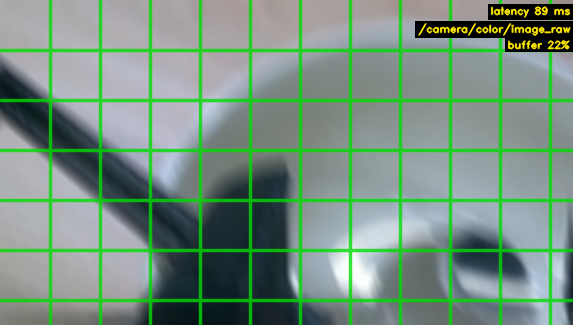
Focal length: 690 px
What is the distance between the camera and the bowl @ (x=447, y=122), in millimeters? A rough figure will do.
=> About 190 mm.
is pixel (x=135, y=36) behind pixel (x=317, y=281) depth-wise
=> Yes
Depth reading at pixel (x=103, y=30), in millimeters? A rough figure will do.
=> Maybe 282 mm.
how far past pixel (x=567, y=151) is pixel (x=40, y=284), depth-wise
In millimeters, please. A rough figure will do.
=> It's 49 mm deeper.
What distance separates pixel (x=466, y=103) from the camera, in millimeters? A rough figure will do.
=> I'd say 185 mm.
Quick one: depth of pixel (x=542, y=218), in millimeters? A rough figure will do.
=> Its depth is about 189 mm.
